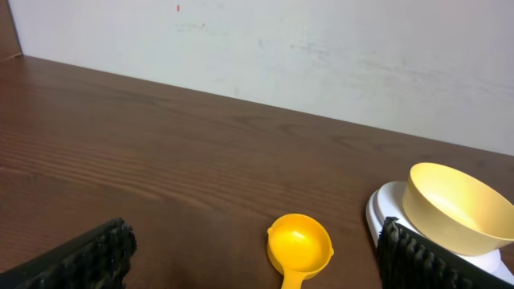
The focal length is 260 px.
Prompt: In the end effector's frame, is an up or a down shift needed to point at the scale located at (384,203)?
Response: Down.

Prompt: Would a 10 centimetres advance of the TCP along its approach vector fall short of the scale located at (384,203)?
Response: Yes.

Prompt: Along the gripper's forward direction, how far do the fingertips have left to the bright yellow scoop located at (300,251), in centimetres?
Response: 13.3 centimetres.

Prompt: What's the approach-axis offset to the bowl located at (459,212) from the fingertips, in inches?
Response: 7.5 inches.

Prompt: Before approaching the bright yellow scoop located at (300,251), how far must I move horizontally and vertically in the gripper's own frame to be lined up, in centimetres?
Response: 4.6 centimetres right, 15.7 centimetres down.

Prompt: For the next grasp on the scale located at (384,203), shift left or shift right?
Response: Right.

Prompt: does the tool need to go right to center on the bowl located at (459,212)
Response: Yes.

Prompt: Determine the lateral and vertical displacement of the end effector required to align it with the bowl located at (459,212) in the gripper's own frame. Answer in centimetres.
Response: 25.7 centimetres right, 15.1 centimetres down.

